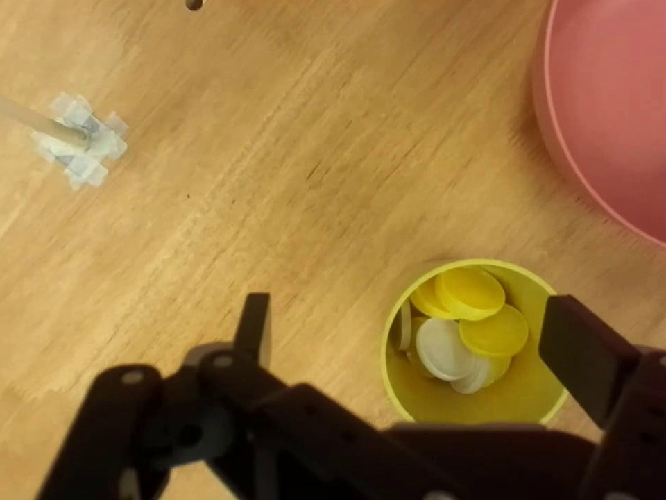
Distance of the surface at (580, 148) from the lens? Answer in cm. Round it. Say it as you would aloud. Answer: twenty-seven centimetres
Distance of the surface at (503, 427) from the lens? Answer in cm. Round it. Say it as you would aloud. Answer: ten centimetres
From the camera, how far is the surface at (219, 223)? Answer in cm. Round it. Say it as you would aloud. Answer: twenty-eight centimetres
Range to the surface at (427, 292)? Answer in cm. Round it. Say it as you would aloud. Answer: twenty-four centimetres
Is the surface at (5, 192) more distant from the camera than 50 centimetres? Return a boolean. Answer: false
